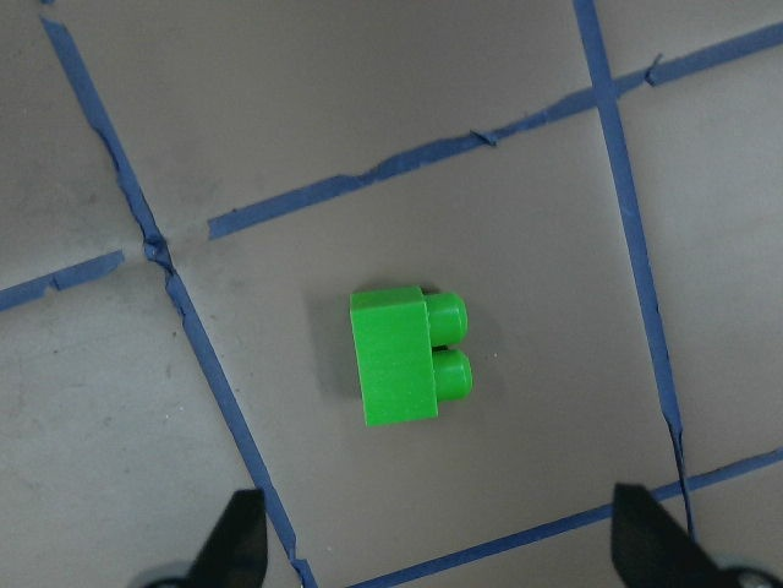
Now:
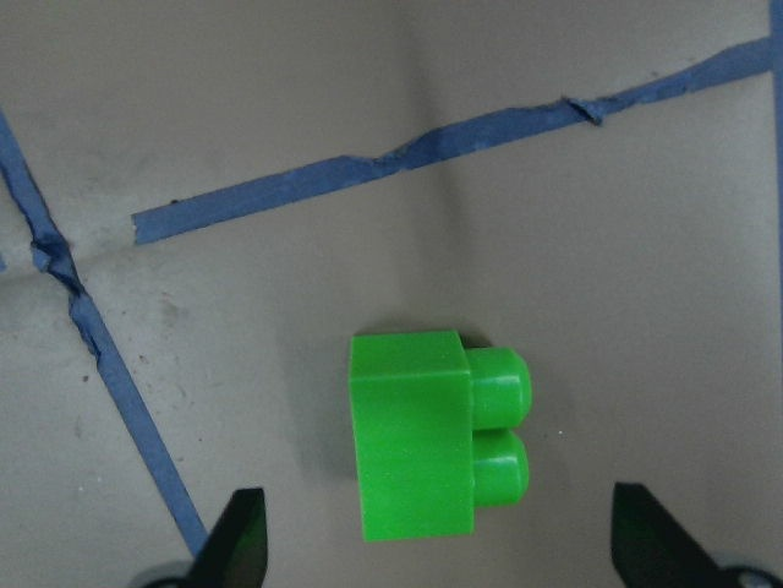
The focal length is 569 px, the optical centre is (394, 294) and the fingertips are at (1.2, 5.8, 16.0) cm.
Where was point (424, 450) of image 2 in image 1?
[401, 357]
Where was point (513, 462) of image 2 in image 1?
[460, 369]
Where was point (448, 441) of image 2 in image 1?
[416, 350]
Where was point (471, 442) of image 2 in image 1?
[431, 352]
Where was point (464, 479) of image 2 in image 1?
[428, 376]
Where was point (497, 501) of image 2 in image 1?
[452, 397]
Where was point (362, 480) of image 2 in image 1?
[363, 381]
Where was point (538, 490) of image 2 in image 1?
[483, 394]
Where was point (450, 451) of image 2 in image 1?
[418, 357]
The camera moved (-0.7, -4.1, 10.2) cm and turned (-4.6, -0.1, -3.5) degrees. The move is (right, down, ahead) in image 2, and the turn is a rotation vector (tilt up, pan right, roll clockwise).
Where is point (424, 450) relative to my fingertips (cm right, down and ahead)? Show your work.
Match in image 1: (401, 357)
Lens distortion: small
With the camera's turn undone = (401, 357) rotated by (4.6, 0.1, 3.5) degrees = (400, 311)
Parallax in y = 311 - 450 = -139 px
Pixels from centre = 311 - 294 = 17 px
Depth = (focal length * move down - pixels from centre * move ahead) / parallax = (569 * (-4.1) - 17 * 10.2) / (-139) = (-2332.9 - 173.4) / (-139) = -2506.3 / (-139) = 18.0 cm
Right of the camera = (x - centre x) * depth / focal length = (424 - 394) * 18.0 / 569 = 0.9 cm
Down from the camera = (y - centre y) * depth / focal length = (450 - 294) * 18.0 / 569 = 4.9 cm
Offset = (right, down, depth) - fingertips = (0.9, 4.9, 18.0) - (1.2, 5.8, 16.0) = (-0.3, -0.9, 2.0) cm
Is that point where the fingertips would close? no
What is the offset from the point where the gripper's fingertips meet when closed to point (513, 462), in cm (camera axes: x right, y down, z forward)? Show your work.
Match in image 1: (460, 369)
Lens distortion: small
With the camera's turn undone = (460, 369) rotated by (4.6, 0.1, 3.5) degrees = (457, 327)
Parallax in y = 327 - 462 = -135 px
Pixels from centre = 327 - 294 = 33 px
Depth = (focal length * move down - pixels from centre * move ahead) / parallax = (569 * (-4.1) - 33 * 10.2) / (-135) = (-2332.9 - 336.6) / (-135) = -2669.5 / (-135) = 19.8 cm
Right of the camera = (x - centre x) * depth / focal length = (513 - 394) * 19.8 / 569 = 4.1 cm
Down from the camera = (y - centre y) * depth / focal length = (462 - 294) * 19.8 / 569 = 5.8 cm
Offset = (right, down, depth) - fingertips = (4.1, 5.8, 19.8) - (1.2, 5.8, 16.0) = (2.9, 0.0, 3.8) cm
Is that point where the fingertips would close? no
